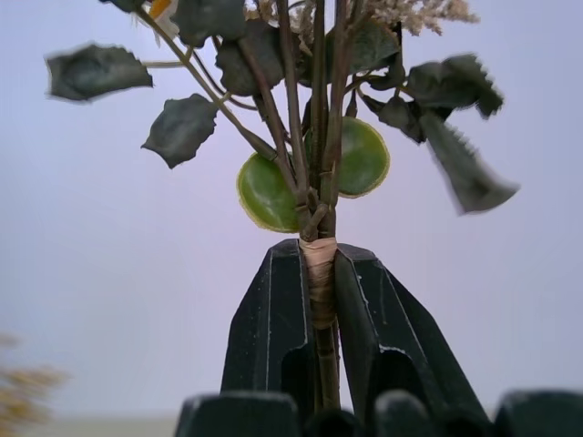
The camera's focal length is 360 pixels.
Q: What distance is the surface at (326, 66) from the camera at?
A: The depth is 99 millimetres.
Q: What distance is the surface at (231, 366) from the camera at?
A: The depth is 61 millimetres.
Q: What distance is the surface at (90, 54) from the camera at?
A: The depth is 123 millimetres.
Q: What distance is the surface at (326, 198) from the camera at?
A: The depth is 99 millimetres.
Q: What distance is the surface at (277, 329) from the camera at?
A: The depth is 63 millimetres.
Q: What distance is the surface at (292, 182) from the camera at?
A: The depth is 100 millimetres.
